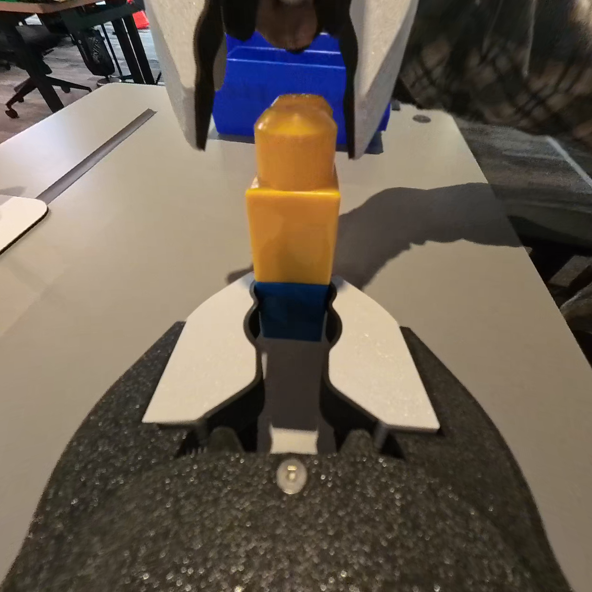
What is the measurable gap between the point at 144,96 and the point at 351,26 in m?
0.660

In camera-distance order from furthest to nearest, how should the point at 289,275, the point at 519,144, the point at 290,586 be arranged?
the point at 519,144 → the point at 289,275 → the point at 290,586

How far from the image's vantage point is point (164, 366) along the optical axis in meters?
0.075

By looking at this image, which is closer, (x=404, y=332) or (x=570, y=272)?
(x=404, y=332)

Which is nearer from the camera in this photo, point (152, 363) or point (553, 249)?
point (152, 363)

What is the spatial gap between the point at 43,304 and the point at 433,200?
45.3cm

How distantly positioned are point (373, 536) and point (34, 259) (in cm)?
37.2

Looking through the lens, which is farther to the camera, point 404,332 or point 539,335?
point 539,335

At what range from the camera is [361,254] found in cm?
28.6

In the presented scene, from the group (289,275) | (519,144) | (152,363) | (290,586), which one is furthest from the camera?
(519,144)

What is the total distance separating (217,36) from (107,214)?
292 millimetres

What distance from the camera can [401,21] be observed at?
0.293 feet

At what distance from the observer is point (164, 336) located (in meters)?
0.086

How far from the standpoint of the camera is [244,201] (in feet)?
1.112

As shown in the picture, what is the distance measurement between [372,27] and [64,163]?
1.588 ft

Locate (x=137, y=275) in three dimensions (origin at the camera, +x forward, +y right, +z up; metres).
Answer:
(0.260, -0.159, 0.020)

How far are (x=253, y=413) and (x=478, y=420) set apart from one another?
59 millimetres

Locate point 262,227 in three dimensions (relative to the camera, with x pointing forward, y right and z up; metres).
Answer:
(0.092, -0.012, 0.024)

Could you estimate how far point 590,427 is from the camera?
0.613 ft

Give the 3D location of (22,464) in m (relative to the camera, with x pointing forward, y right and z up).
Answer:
(0.165, -0.175, -0.108)

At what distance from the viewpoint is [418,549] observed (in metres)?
0.041

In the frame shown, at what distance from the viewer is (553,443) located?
0.180 meters

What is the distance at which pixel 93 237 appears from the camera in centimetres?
29.1
